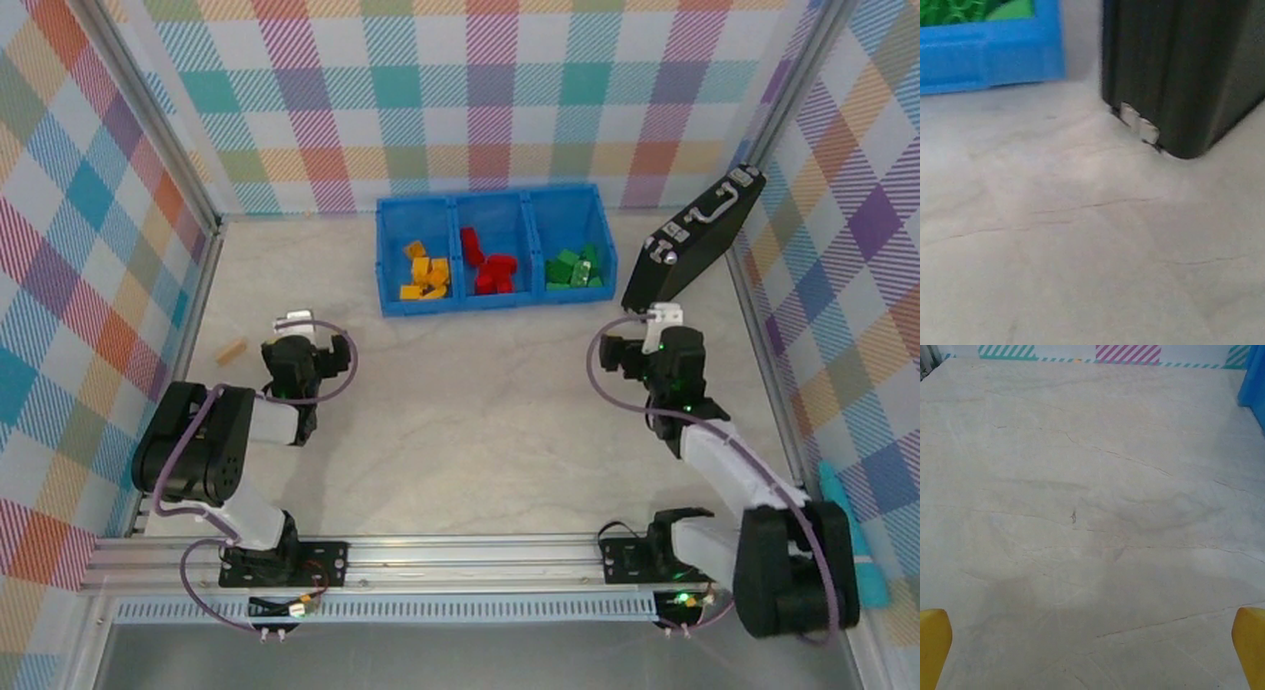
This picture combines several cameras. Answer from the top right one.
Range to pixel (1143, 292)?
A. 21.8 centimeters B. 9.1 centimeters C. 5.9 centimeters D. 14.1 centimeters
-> A.
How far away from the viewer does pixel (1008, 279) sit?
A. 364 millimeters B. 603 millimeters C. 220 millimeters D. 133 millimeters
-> C.
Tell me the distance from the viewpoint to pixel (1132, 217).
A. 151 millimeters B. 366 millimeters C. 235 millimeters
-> C.
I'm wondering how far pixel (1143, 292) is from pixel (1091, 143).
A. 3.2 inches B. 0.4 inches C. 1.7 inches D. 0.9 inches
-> A.
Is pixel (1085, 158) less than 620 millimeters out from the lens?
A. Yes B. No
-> A.
